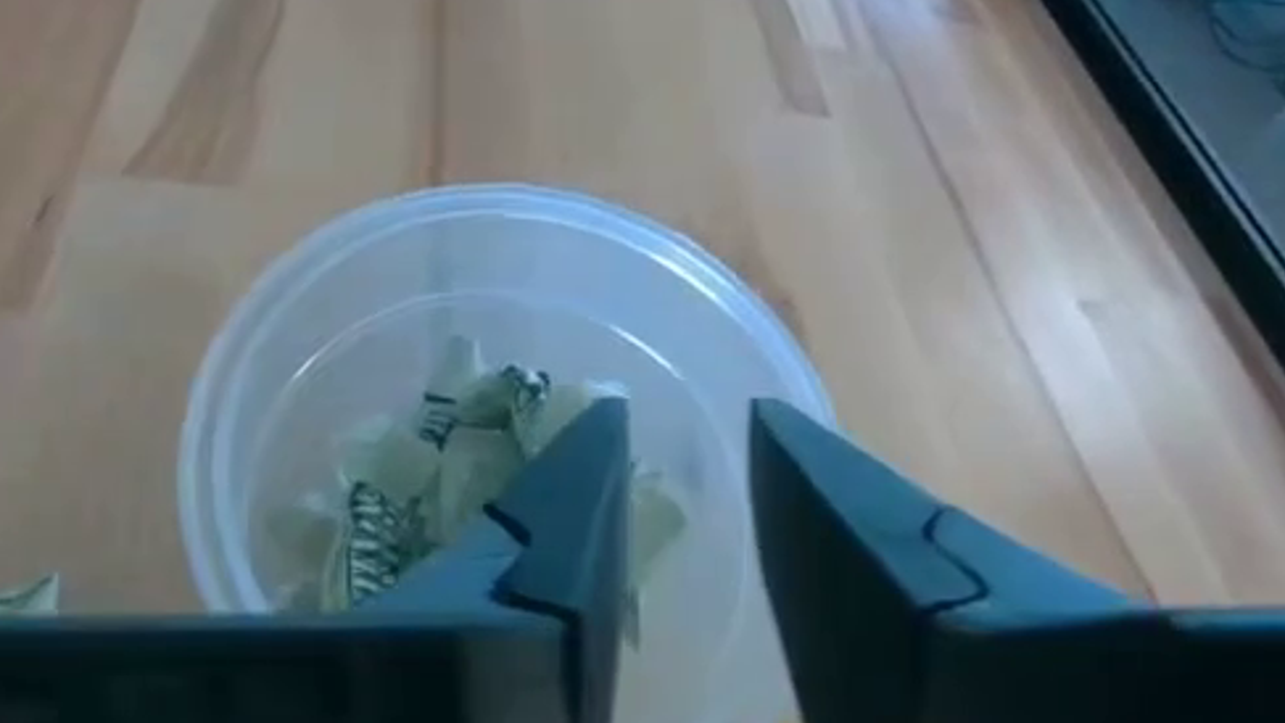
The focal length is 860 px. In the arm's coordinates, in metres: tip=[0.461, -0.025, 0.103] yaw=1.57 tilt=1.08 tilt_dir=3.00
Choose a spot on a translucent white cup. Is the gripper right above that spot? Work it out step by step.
Translucent white cup: pixel (592, 299)
Spot straight below the gripper: (546, 697)
Gap right in the picture ~ -0.006 m, ignoring height (the point only appears right of the landing spot because of the viewpoint)
Gap up in the picture ~ 0.060 m
Picture right, in the arm's axes = (cos(yaw), sin(yaw)) = (cos(1.57), sin(1.57)) = (0.001, 1.000)
Picture up, in the arm's axes = (-sin(yaw), cos(yaw)) = (-1.000, 0.001)
Move = gap right * picture right + gap up * picture up = -0.006 * (0.001, 1.000) + 0.060 * (-1.000, 0.001) = (-0.060, -0.006) m
Goal = tip + move = (0.461, -0.025) + (-0.060, -0.006) = (0.401, -0.031) m
Distance to move = sqrt((-0.060)**2 + (-0.006)**2) = 0.060 m
Lined up (within 0.02 m)? 0.060 >= 0.02, so no
